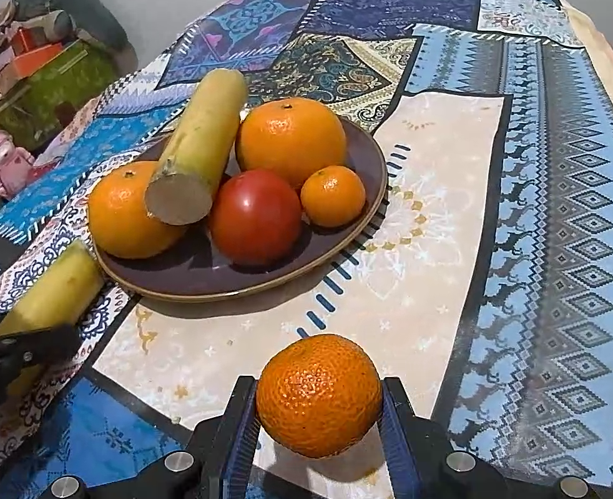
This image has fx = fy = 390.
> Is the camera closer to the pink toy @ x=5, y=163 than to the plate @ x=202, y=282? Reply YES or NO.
NO
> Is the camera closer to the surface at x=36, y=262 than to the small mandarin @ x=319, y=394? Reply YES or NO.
NO
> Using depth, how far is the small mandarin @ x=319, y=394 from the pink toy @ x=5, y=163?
about 1070 mm
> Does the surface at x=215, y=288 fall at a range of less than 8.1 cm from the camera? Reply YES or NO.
NO
